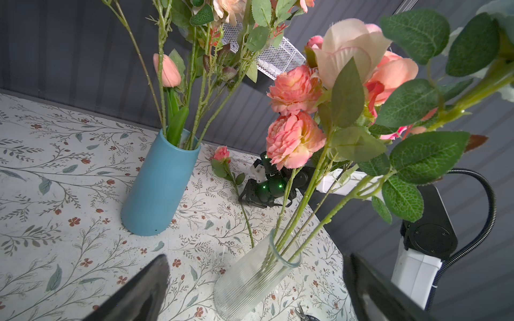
(1) Reading across the image the way English is read, which one comes earlier, the pink rose at pixel (295, 138) or the blue vase?
Solution: the blue vase
(2) If a photographer sorted just the pink rose at pixel (295, 138) and the blue vase into near and far layers, would the pink rose at pixel (295, 138) go in the background or the foreground?
Solution: the foreground
(3) Moving the blue vase away from the photo's centre by pushing: which side is the pusher on, right or left?
Solution: right
(4) Should the photographer's focus distance for the blue vase be set nearer or farther compared with that for the pink rose at pixel (295, 138)?
Solution: farther
